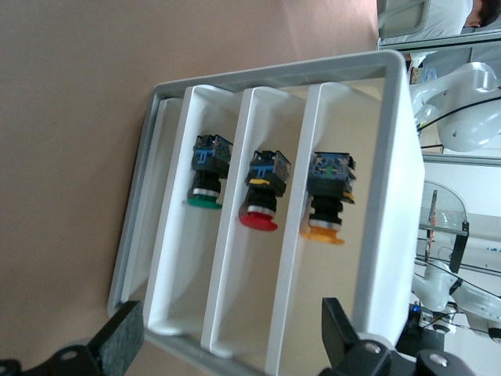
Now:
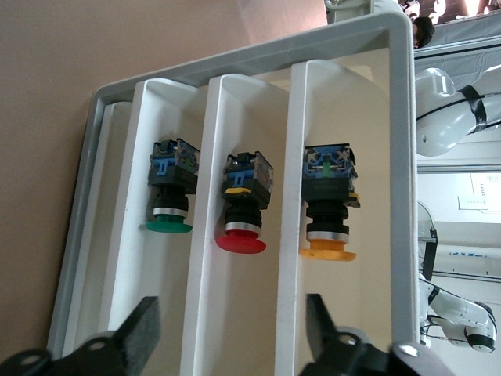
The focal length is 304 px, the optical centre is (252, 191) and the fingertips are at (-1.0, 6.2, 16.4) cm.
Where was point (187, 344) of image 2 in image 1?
[212, 293]
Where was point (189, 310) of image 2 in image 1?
[215, 269]
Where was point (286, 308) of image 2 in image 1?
[284, 274]
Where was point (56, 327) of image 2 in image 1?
[118, 271]
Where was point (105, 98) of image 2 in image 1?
[160, 94]
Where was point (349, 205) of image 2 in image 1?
[345, 201]
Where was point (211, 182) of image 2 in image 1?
[239, 173]
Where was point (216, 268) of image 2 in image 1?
[238, 239]
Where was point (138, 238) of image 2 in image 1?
[181, 210]
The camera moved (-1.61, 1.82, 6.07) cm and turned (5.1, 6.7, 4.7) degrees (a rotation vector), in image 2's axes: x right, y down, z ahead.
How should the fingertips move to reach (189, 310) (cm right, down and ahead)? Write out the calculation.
Same point in image 1: (215, 269)
Lens distortion: small
With the camera's turn undone = (215, 269) rotated by (-5.1, -6.7, -4.7) degrees = (185, 305)
Shift in y = 305 - 310 = -5 px, too small to triangulate
Depth by eye: about 20.7 cm
Right of the camera = (x - centre x) * depth / focal length = (189 - 252) * 20.7 / 304 = -4.3 cm
Down from the camera = (y - centre y) * depth / focal length = (310 - 191) * 20.7 / 304 = 8.1 cm
From the fingertips = (right, down, depth) - fingertips = (-4.3, 8.1, 20.7) - (-1.0, 6.2, 16.4) = (-3.3, 1.9, 4.3) cm
Between the fingers? no
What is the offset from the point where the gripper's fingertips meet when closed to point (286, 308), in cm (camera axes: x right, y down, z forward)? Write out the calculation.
Same point in image 1: (284, 274)
Lens distortion: small
With the camera's turn undone = (284, 274) rotated by (-5.1, -6.7, -4.7) degrees = (257, 302)
Shift in x = 257 - 286 = -29 px
Pixels from centre = 257 - 252 = 5 px
Depth = (focal length * move right - pixels from centre * move ahead) / shift = (304 * (-1.61) - 5 * 6.07) / (-29) = (-489.44 - 30.35) / (-29) = -519.79 / (-29) = 17.9 cm
Right of the camera = (x - centre x) * depth / focal length = (286 - 252) * 17.9 / 304 = 2.0 cm
Down from the camera = (y - centre y) * depth / focal length = (308 - 191) * 17.9 / 304 = 6.9 cm
From the fingertips = (right, down, depth) - fingertips = (2.0, 6.9, 17.9) - (-1.0, 6.2, 16.4) = (3.0, 0.7, 1.5) cm
Between the fingers? maybe
